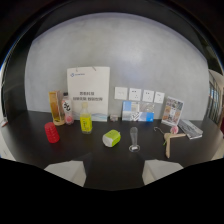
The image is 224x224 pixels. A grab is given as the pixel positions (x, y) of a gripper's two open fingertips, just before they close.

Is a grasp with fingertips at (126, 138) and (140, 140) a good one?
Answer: Yes

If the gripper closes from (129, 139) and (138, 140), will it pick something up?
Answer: Yes

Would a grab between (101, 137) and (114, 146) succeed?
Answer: Yes

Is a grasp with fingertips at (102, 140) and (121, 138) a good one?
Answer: Yes

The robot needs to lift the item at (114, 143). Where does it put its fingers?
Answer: [[101, 139], [121, 139]]

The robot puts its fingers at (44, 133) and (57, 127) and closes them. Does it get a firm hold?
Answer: Yes

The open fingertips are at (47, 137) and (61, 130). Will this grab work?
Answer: No

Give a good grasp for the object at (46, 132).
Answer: [[44, 132], [57, 128]]

